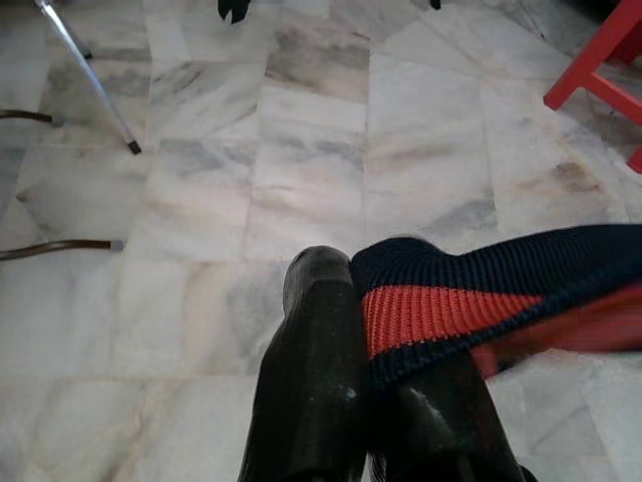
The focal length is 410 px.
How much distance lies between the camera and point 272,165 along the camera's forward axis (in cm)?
97.3

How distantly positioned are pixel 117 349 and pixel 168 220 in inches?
11.41

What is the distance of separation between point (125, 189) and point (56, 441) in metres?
0.525

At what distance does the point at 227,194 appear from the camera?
3.070 feet

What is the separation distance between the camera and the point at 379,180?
957 mm

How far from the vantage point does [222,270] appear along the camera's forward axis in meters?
0.854

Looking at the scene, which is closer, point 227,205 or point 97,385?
point 97,385

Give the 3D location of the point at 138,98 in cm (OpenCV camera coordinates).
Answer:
(-50.1, -37.9, 107.3)

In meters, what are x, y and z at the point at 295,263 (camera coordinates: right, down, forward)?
(-0.007, 0.005, 0.088)

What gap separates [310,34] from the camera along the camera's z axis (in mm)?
1198

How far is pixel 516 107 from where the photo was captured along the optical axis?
107.1 centimetres

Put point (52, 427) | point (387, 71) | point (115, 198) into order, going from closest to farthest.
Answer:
point (52, 427)
point (115, 198)
point (387, 71)

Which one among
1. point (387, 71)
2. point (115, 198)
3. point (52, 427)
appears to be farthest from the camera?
point (387, 71)

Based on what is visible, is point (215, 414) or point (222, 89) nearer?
point (215, 414)

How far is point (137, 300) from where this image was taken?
824 mm

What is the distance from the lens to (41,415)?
0.729m

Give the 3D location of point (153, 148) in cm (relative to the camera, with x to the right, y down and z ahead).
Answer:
(-42.5, -22.8, 99.2)

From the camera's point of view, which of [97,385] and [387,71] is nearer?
[97,385]

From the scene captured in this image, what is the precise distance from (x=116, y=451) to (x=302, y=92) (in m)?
0.908

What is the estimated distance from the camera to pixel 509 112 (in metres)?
1.063

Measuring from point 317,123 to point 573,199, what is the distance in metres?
0.649

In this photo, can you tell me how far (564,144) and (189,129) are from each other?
95.9 cm
